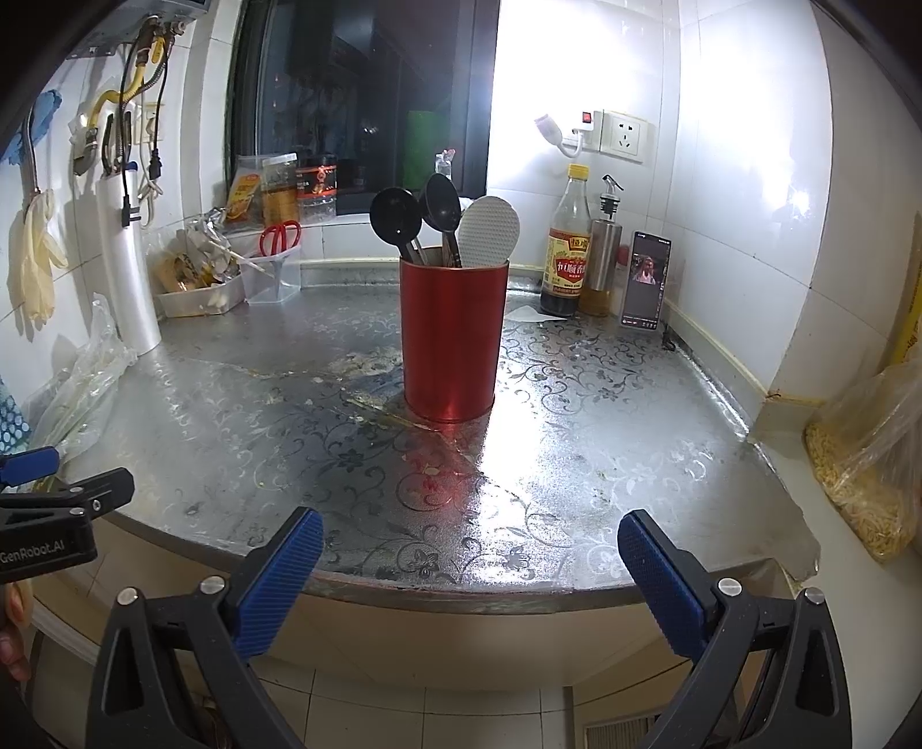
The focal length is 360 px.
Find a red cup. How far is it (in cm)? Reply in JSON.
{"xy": [453, 310], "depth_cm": 25.9}
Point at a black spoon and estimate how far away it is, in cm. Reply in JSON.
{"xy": [395, 211], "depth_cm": 23.1}
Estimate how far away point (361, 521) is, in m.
0.228
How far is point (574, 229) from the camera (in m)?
0.471
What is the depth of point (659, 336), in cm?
53.9
